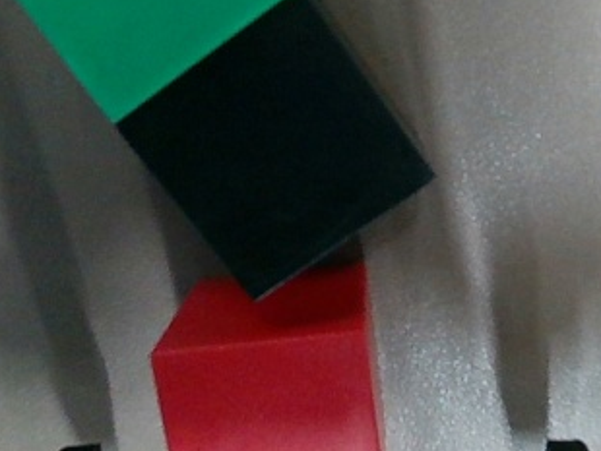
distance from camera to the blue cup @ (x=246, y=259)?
no blue cup visible
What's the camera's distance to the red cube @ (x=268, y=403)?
about 12.0 centimeters
